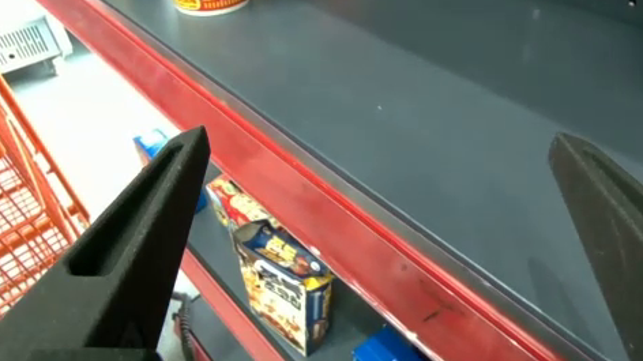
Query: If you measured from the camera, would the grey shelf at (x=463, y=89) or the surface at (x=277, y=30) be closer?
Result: The grey shelf at (x=463, y=89) is closer to the camera.
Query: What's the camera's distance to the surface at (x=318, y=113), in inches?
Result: Close to 11.6 inches.
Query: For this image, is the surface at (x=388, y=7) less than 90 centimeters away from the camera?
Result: Yes
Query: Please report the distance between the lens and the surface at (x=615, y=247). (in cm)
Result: It's 9.2 centimeters away.
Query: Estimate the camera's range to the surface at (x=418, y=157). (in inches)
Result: Maybe 10.4 inches.
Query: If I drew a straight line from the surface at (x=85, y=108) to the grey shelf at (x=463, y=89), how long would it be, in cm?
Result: Best guess: 168.7 centimeters.
